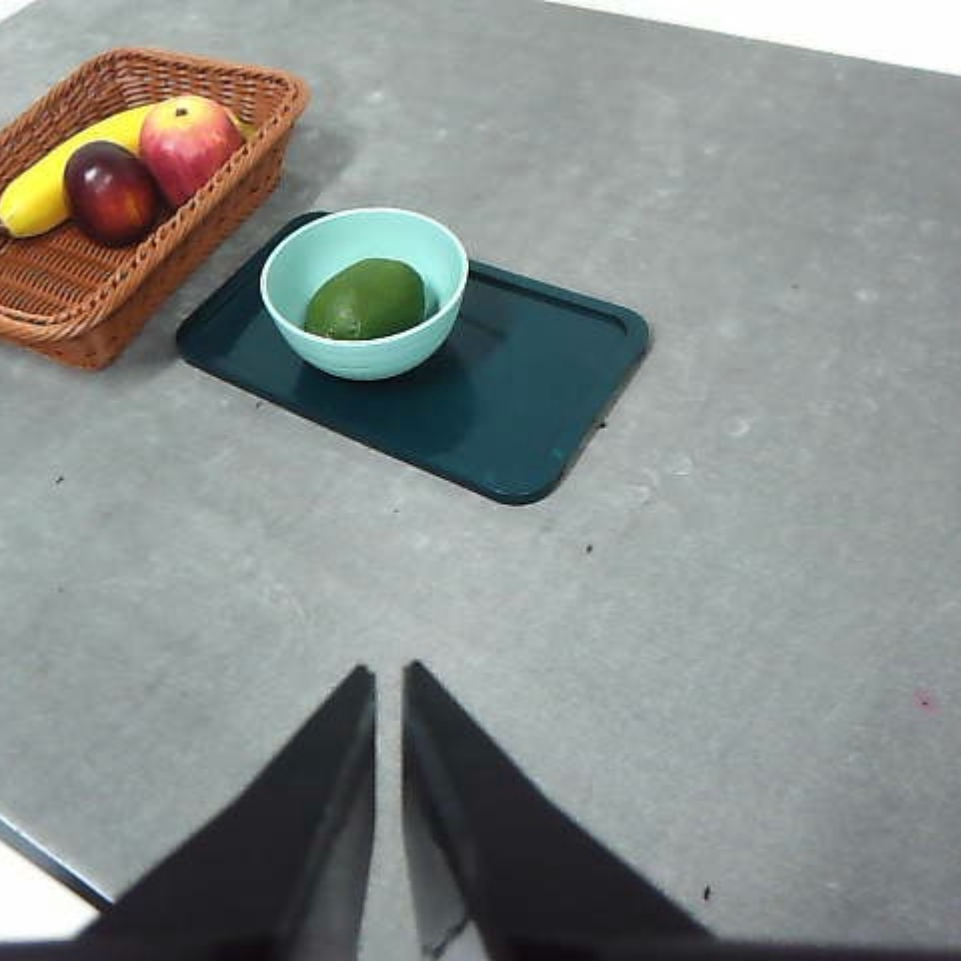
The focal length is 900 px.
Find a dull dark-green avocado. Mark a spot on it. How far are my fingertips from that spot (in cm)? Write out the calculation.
Where the fingertips would meet: pixel (391, 694), depth ≈ 12.3 cm
Dull dark-green avocado: pixel (365, 299), depth ≈ 51.6 cm
Forward = object depth − fingertip depth = 51.6 − 12.3 = 39.3 cm
Right of the fingertips ≈ -1.2 cm
Down from the fingertips ≈ -13.2 cm
Distance = √(forward² + right² + down²) = √(39.3² + (-1.2)² + (-13.2)²) = 41.5 cm
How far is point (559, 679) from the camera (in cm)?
42.1
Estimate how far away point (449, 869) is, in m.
0.084
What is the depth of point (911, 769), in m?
0.381
